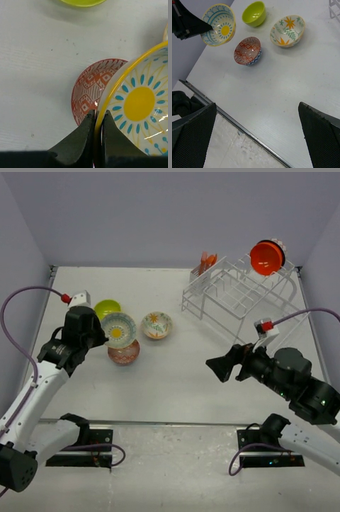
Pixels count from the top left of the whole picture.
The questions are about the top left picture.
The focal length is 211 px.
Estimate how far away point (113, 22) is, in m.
0.35
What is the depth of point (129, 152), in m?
0.08
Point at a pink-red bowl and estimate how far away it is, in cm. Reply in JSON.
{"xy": [89, 90], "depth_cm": 31.9}
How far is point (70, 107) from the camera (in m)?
0.33
